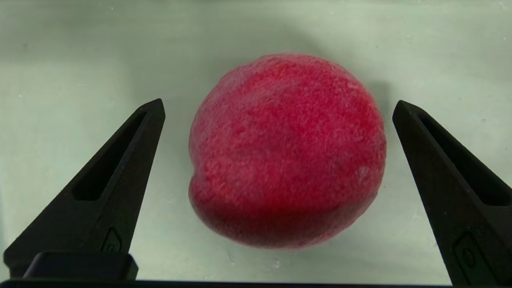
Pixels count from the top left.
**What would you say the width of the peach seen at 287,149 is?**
5.9 cm, roughly.

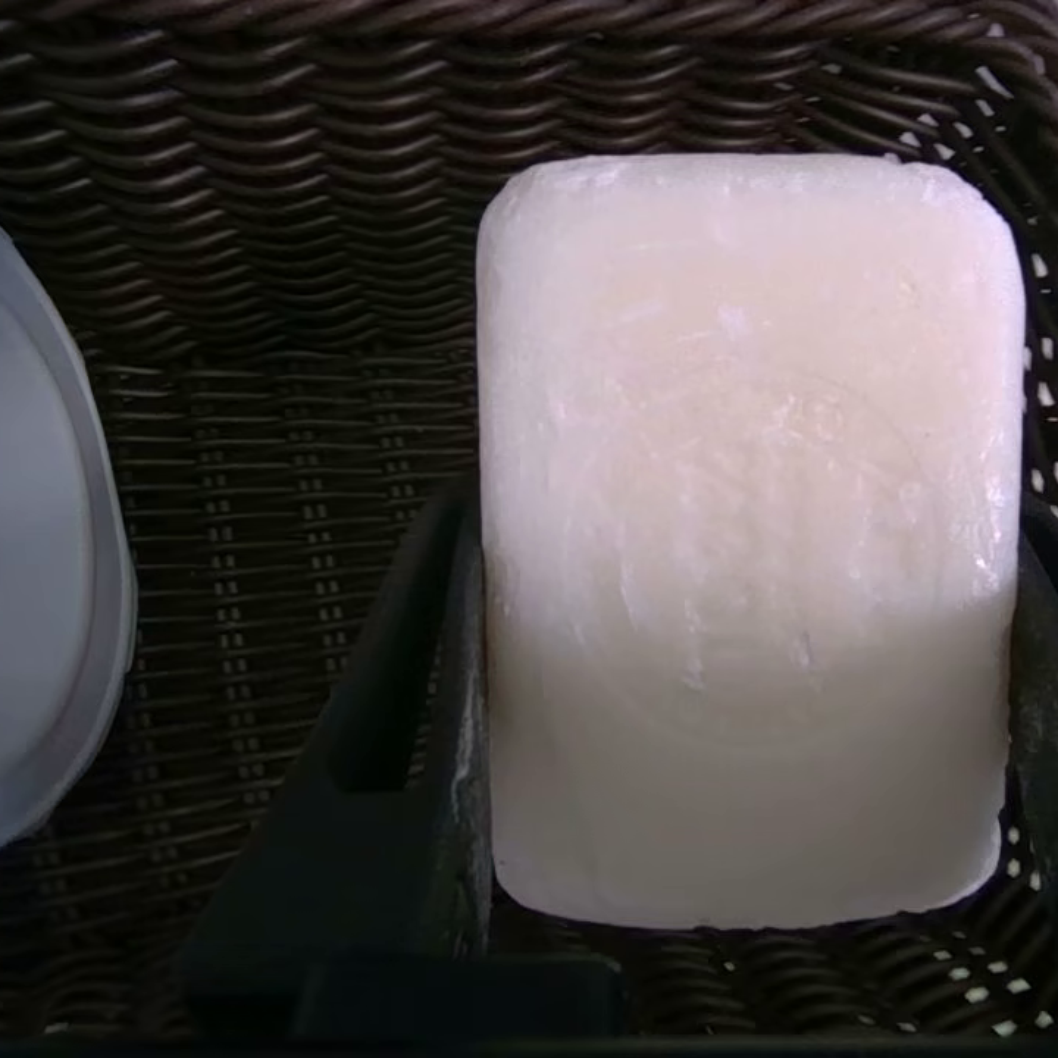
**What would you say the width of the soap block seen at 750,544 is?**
6.2 cm, roughly.

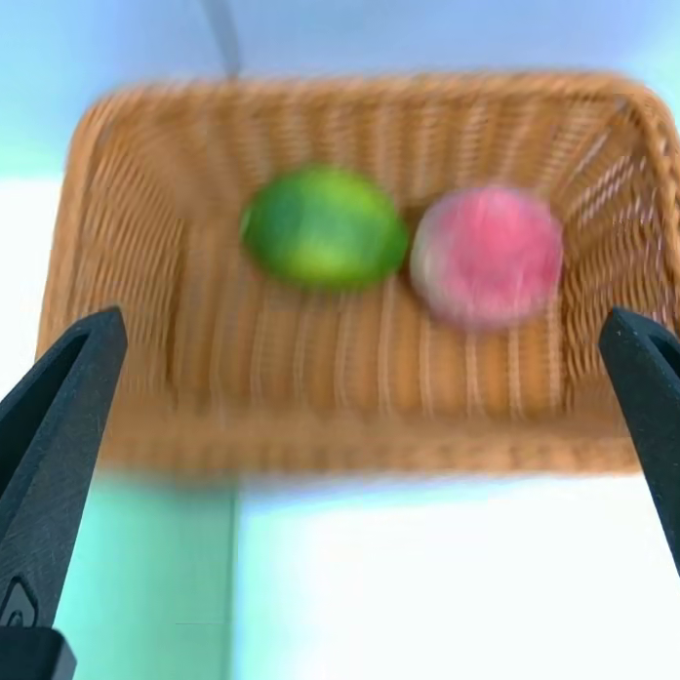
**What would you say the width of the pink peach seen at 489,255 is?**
7.3 cm, roughly.

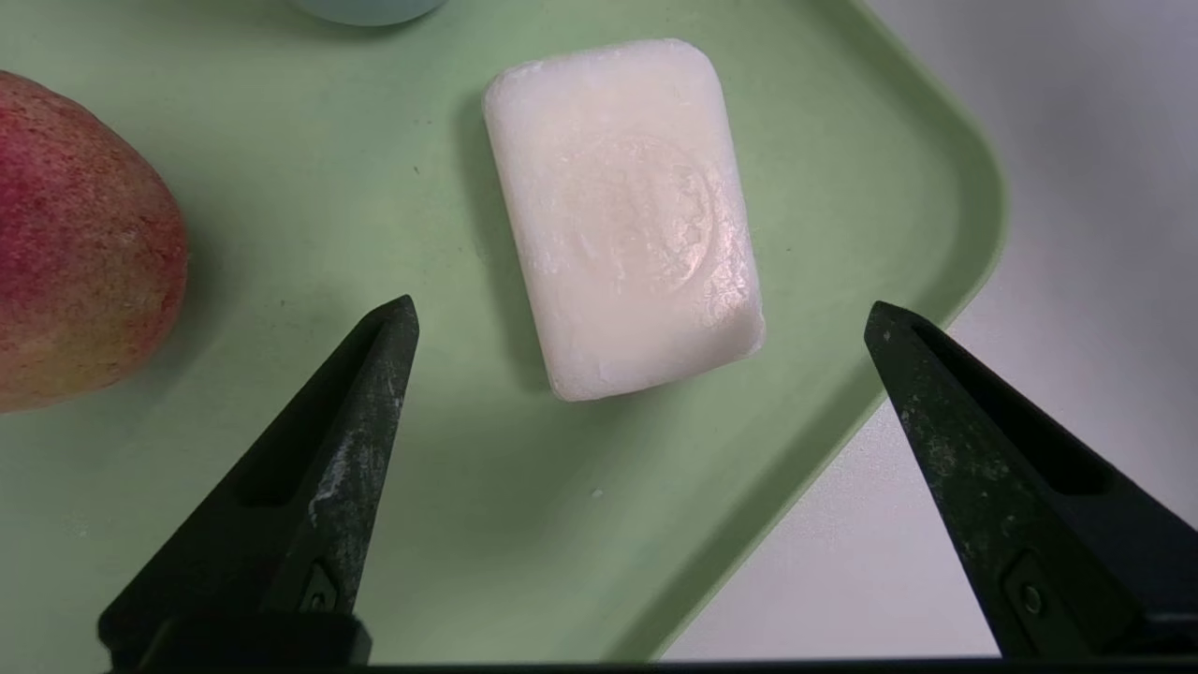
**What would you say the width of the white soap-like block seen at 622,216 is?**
5.9 cm, roughly.

